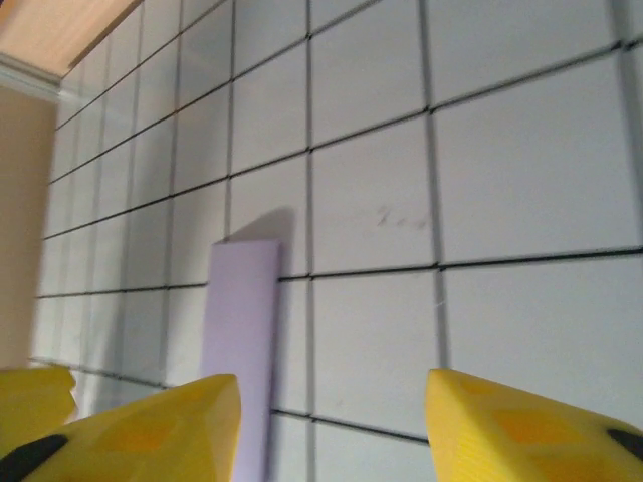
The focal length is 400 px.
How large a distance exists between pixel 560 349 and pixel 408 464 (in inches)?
4.33

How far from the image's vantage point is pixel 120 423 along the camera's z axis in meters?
0.070

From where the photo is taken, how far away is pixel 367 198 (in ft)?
0.899

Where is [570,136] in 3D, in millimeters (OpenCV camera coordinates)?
(127, -56, 201)

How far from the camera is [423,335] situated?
0.237m

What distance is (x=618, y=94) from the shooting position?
0.190 metres

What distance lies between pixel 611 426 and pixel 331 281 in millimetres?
225

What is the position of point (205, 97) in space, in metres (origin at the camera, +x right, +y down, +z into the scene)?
(-0.122, -0.156, 0.418)

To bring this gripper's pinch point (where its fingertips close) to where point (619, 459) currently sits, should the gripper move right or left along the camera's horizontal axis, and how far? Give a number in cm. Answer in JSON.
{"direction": "right", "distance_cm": 4.0}

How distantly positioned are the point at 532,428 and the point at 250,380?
0.282 meters

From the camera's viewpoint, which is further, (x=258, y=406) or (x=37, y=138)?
(x=37, y=138)

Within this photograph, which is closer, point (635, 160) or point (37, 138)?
point (635, 160)

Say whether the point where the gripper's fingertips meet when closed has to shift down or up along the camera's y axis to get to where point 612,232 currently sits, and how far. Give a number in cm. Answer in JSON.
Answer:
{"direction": "up", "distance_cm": 4.0}

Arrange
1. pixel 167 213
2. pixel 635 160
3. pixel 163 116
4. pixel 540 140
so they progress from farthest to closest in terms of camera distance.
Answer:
pixel 163 116
pixel 167 213
pixel 540 140
pixel 635 160

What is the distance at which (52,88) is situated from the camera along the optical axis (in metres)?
0.763

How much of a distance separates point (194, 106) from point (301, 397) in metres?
0.320

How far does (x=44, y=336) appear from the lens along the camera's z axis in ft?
2.063

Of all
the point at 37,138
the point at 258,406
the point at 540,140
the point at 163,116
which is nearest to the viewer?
the point at 540,140

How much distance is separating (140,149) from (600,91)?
0.477 meters

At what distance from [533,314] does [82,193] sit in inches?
24.77

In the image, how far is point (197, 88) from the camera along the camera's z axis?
0.430m

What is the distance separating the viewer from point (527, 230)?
20.8 centimetres

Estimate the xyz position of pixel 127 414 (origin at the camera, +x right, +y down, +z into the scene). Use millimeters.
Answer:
(-35, 31, 71)

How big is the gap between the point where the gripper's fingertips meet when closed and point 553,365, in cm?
15.3

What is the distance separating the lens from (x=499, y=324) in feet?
0.693

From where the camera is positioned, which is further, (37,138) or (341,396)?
(37,138)

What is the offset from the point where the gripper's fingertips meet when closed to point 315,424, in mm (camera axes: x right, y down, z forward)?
(-6, 92, 185)
